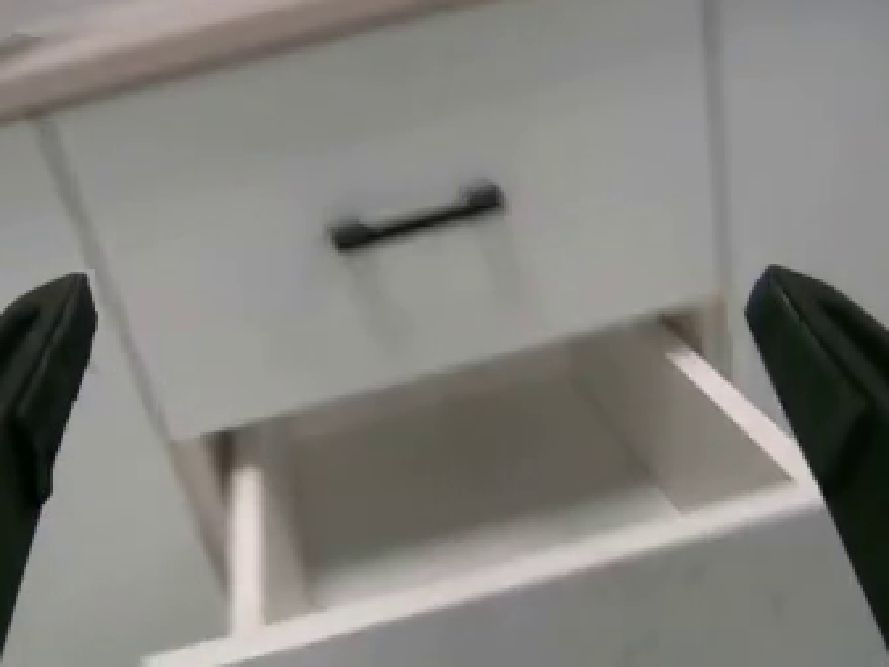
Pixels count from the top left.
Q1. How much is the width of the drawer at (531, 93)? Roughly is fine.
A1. Probably around 21 cm.

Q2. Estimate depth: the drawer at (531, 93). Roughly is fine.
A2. Roughly 50 cm from the viewpoint.

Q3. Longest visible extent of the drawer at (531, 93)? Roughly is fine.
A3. It comes to about 37 cm.

